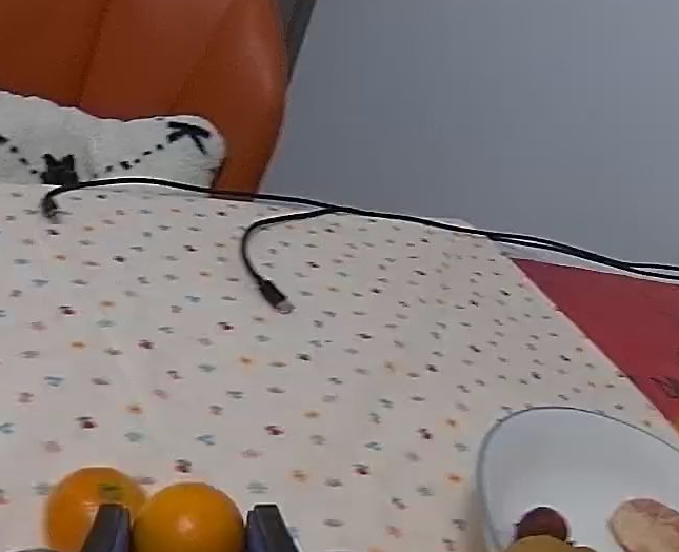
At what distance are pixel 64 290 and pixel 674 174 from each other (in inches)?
36.89

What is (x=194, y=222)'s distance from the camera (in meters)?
0.53

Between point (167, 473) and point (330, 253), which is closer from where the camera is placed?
point (167, 473)

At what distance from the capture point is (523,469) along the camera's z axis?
36.8 centimetres

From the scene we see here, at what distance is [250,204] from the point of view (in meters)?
0.60

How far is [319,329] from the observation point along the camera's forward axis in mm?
463

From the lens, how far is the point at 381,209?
5.295 feet

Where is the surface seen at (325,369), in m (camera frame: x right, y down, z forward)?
(-0.007, 0.050, 0.423)

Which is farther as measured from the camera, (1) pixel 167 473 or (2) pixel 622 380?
(2) pixel 622 380

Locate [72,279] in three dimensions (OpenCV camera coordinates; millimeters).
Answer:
(-146, 1, 412)

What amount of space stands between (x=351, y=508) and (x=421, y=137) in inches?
49.71

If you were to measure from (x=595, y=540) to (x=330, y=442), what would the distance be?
0.15 meters

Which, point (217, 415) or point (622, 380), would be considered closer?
point (217, 415)

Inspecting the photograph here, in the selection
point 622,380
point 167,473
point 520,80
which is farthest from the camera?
point 520,80

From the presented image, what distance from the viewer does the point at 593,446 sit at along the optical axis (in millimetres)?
403

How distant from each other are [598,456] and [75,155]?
0.62m

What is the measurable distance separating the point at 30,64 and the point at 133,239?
1.649ft

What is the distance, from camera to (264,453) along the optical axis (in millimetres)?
344

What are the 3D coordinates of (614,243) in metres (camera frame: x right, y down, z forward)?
(0.425, -0.054, 1.155)

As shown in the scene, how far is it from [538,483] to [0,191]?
1.222 feet

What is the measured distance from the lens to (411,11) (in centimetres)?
155.8

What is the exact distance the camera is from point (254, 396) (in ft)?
1.24

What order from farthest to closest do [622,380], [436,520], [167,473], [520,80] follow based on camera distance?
[520,80], [622,380], [436,520], [167,473]
